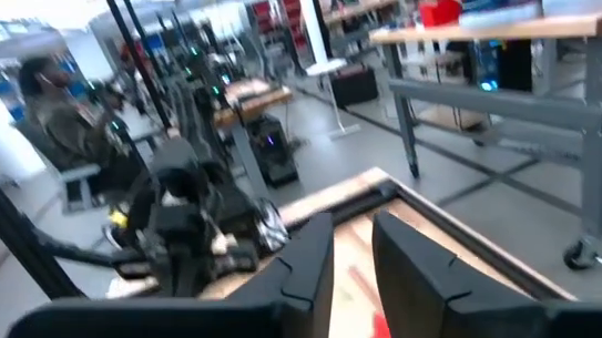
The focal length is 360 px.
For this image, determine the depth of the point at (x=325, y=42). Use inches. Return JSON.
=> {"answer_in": 120.7}
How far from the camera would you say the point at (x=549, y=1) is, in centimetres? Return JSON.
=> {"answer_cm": 112.0}
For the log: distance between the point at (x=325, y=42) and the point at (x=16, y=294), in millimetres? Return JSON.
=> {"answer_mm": 3046}
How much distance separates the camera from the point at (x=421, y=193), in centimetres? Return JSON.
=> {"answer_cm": 229.4}
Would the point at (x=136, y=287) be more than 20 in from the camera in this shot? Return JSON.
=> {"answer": true}
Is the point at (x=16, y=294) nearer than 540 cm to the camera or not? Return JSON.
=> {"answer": true}
